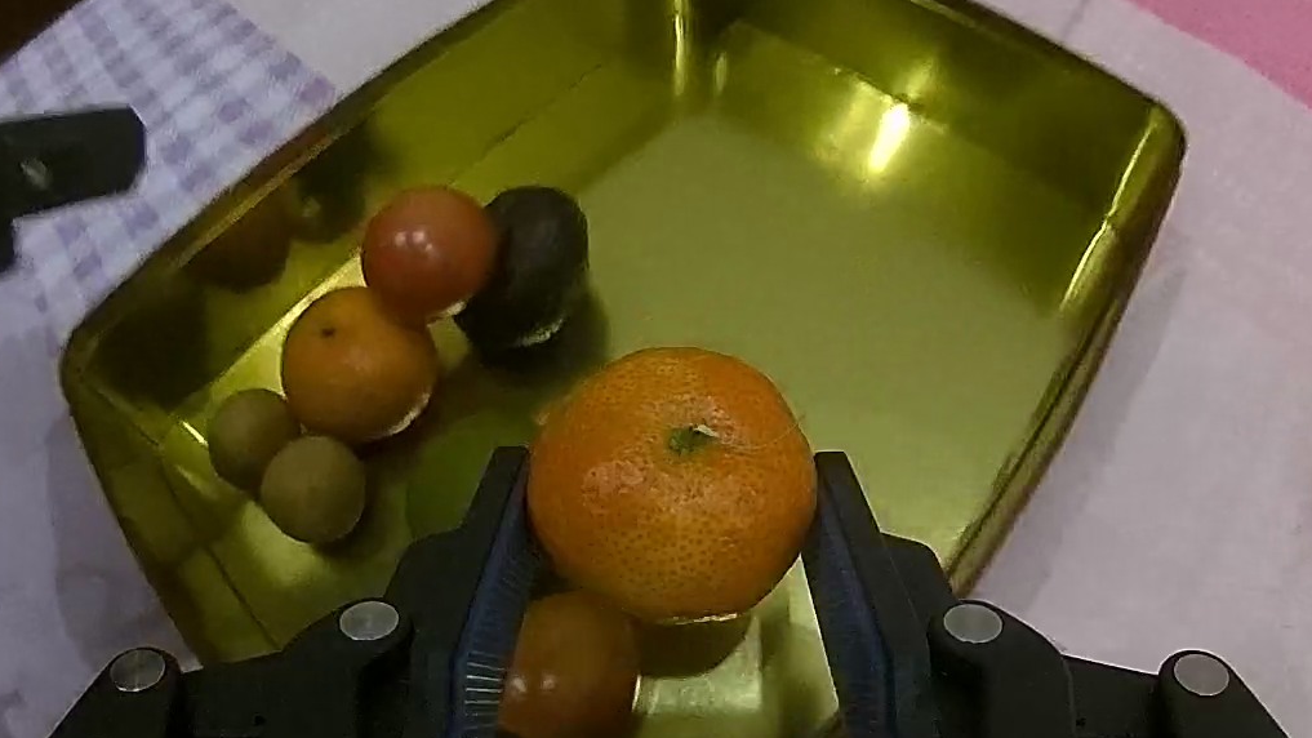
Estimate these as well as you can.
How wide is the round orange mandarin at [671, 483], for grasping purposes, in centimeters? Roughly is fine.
4
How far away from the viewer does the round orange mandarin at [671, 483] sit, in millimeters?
97
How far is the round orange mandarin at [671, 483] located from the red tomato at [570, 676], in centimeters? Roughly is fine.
6
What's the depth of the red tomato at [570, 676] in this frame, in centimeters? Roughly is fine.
13
